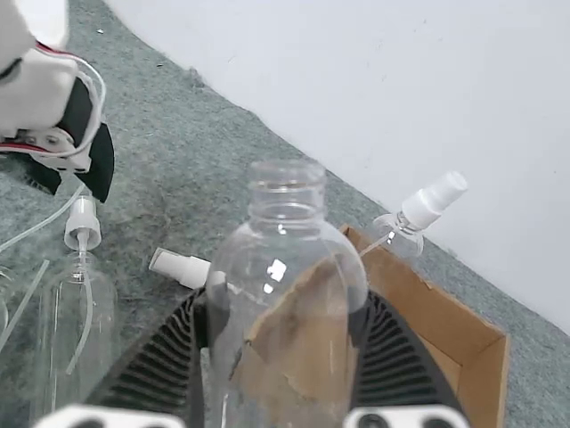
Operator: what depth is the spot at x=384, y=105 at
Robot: Around 43.8 cm.
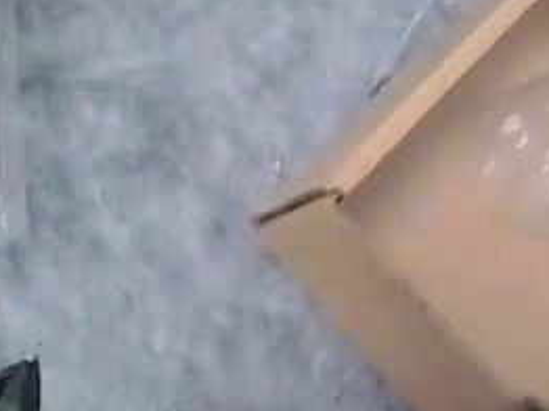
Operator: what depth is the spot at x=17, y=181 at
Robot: Around 22.9 cm.
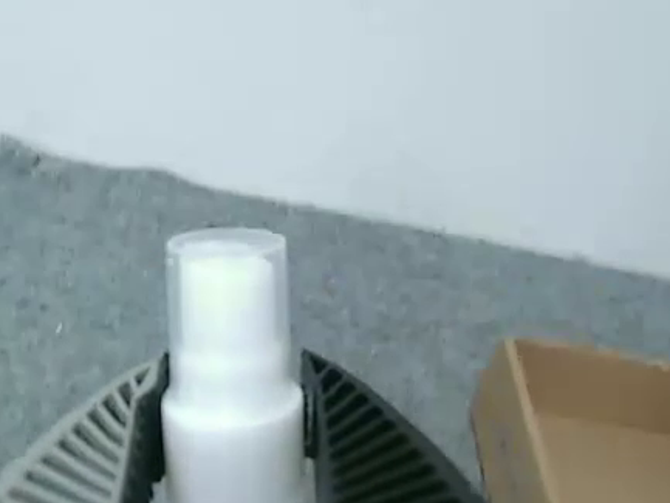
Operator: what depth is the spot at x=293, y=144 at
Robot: Around 48.9 cm.
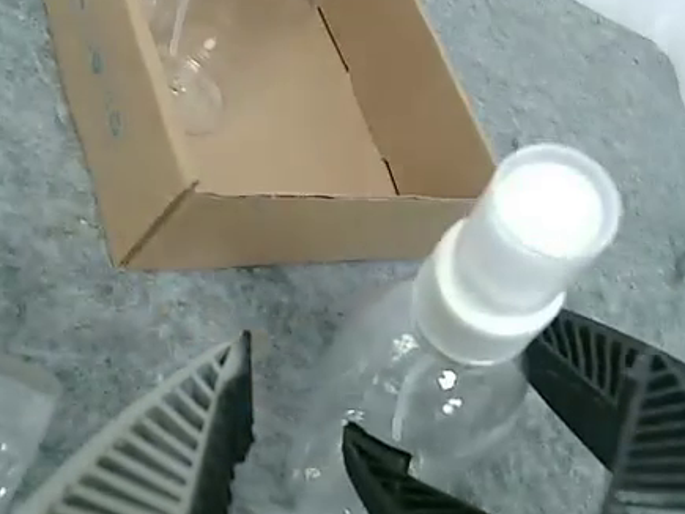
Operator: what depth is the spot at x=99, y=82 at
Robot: Around 26.7 cm.
